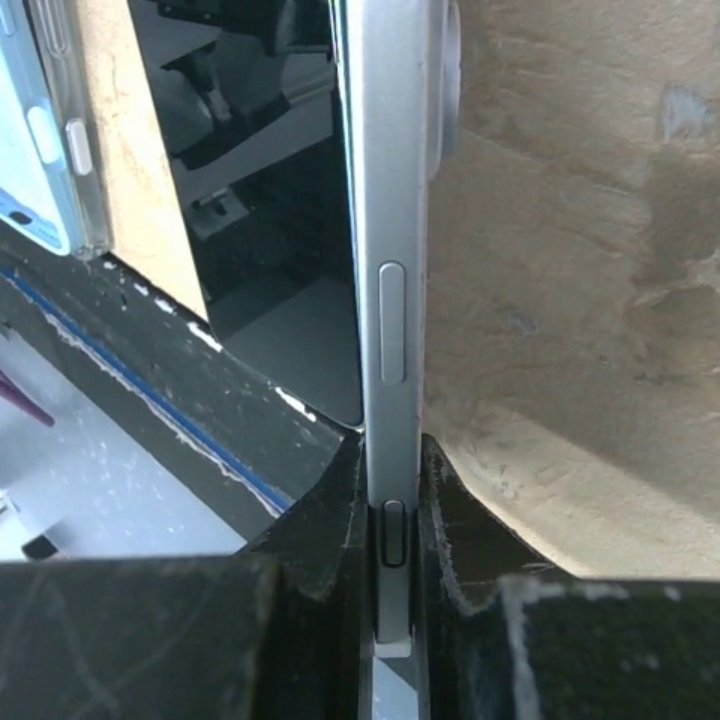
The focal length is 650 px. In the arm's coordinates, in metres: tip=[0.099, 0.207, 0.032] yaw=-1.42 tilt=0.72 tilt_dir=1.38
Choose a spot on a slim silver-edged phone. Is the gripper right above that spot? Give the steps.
Slim silver-edged phone: at (395, 36)
Spot straight below the gripper: (466, 421)
Gap right in the image ≈ 0.023 m (as if seen from straight overhead; perspective puts the point's pixel left of the landing spot)
Gap up in the image ≈ 0.096 m
Image right, in the arm's axes = (cos(yaw), sin(yaw)) = (cos(-1.42), sin(-1.42)) = (0.150, -0.989)
Image up, in the arm's axes = (-sin(yaw), cos(yaw)) = (0.989, 0.150)
Move = gap right · image right + gap up · image up = 0.023 · (0.150, -0.989) + 0.096 · (0.989, 0.150) = (0.098, -0.008) m
Goal = tip + move = (0.099, 0.207) + (0.098, -0.008) = (0.197, 0.199) m
Length of the move = √(0.098² + (-0.008)²) = 0.098 m
Lined up (within 0.02 m)? 0.098 ≥ 0.02, so no
